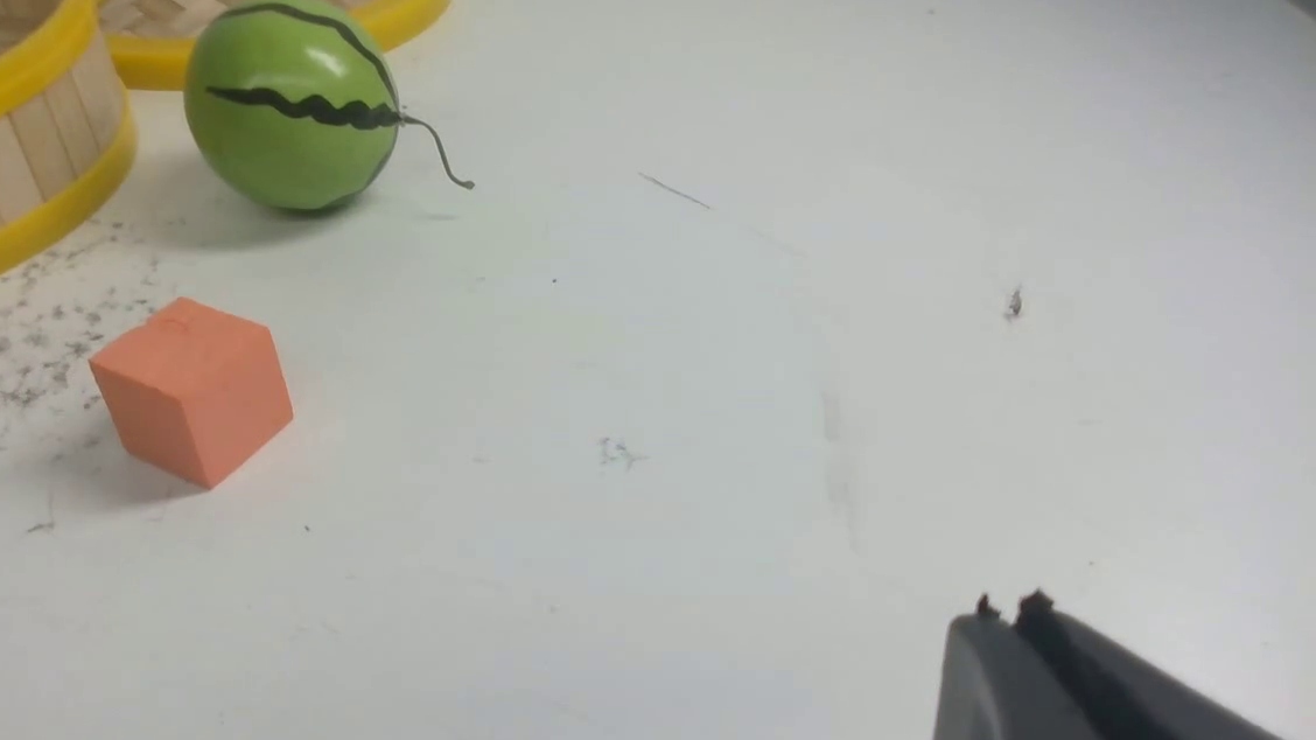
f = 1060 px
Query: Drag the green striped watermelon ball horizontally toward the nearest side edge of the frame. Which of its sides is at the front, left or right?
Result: left
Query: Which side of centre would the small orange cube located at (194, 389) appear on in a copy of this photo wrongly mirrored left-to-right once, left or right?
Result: right
